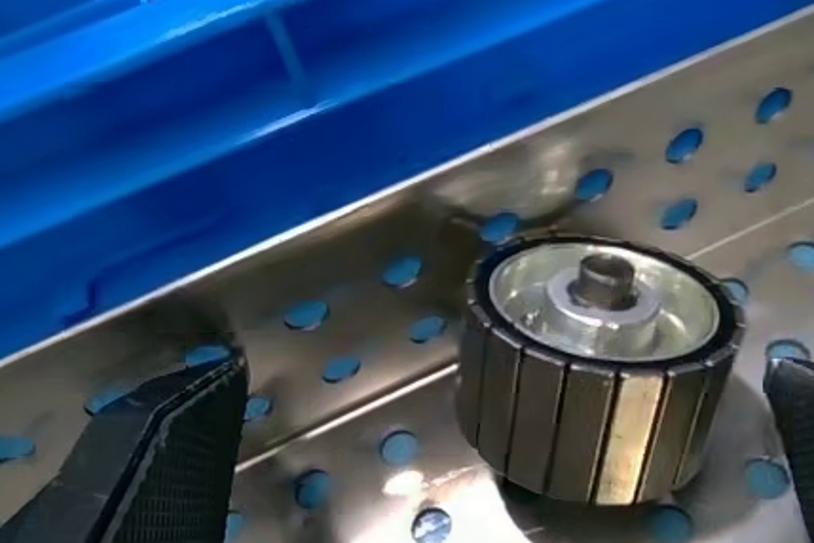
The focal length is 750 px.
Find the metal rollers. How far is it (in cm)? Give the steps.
Location: (598, 365)
Edge pixels: (460, 351), (721, 391)
Apparent span = sqrt((721 - 460)^2 + (391 - 351)^2) = 264 px
Actual span: about 3.2 cm
Distance = focal length * actual span / apparent span = 750 * 3.2 / 264 = 9.1 cm
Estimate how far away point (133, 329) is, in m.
0.095
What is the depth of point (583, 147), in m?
0.101
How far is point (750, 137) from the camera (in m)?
0.110
